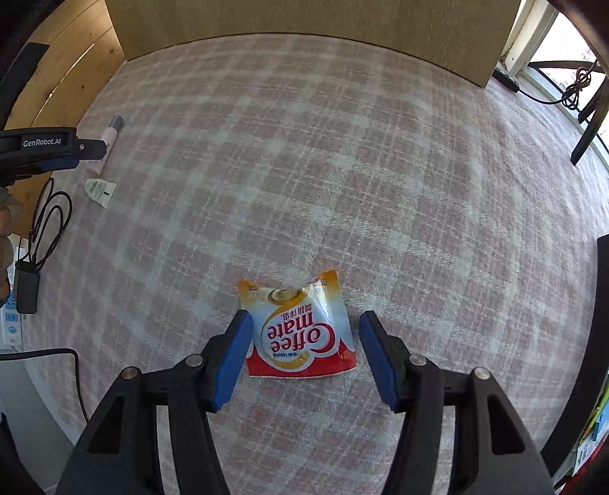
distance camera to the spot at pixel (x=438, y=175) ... 149 mm
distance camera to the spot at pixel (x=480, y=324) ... 128 mm
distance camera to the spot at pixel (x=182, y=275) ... 155 mm
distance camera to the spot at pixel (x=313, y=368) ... 128 mm
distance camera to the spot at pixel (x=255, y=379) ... 138 mm
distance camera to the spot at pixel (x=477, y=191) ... 144 mm
